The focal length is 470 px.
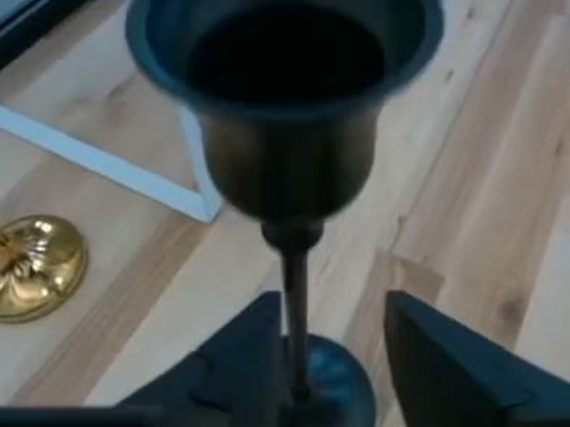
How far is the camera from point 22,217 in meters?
0.274

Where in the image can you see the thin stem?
(296, 309)

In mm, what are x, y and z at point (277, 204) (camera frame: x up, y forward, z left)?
(1, 60, 1)

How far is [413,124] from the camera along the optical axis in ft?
1.043

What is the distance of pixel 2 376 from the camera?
0.739 feet

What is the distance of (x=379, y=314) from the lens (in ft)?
0.788

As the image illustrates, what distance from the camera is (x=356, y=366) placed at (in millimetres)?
221

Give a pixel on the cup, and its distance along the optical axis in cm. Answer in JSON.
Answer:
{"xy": [283, 67], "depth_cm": 7.0}

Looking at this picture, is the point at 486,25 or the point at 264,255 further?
the point at 486,25

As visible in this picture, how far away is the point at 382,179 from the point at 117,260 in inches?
6.38

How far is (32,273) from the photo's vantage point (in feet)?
0.801

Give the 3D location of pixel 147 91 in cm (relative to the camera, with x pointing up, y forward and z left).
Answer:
(8.8, 34.5, 9.8)

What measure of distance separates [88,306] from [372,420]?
15.3cm

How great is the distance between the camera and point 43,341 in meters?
0.233

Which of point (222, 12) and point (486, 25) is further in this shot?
point (486, 25)

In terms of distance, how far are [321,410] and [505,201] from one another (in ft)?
0.550

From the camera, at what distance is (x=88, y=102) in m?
0.339

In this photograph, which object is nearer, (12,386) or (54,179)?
(12,386)

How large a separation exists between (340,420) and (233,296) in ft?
0.275
